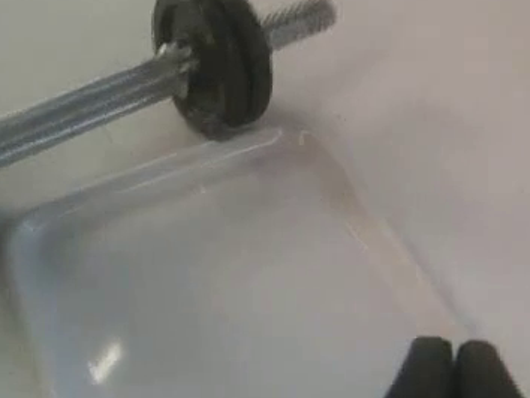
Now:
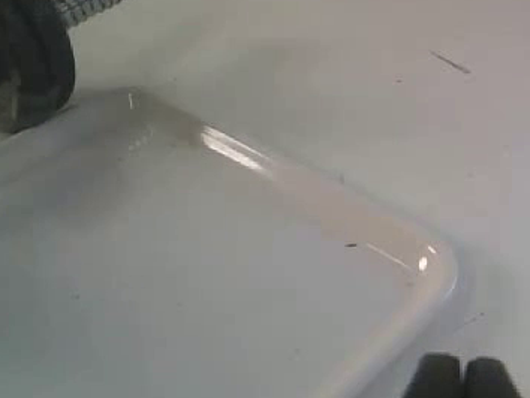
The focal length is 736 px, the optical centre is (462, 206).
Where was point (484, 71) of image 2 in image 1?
out of view
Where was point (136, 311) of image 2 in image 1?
[275, 367]
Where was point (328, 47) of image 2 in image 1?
[476, 127]
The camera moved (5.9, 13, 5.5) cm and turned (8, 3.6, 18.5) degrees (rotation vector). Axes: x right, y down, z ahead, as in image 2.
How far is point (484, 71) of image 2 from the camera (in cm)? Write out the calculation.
Match in image 1: out of view, so can't triangulate
Depth ≈ 46.3 cm
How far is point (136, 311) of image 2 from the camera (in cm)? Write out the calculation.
Match in image 1: (275, 367)
Lens distortion: small
With the camera's turn undone = (275, 367) rotated by (-8, -3.6, -18.5) degrees = (298, 544)
Shift in y = 544 − 311 = 233 px
Pixels from centre = 544 − 206 = 338 px
Depth = (focal length × move down − pixels from centre × move ahead) / shift = (736 × 13 − 338 × 5.5) / 233 = (9568 − 1859) / 233 = 7709 / 233 = 33.1 cm
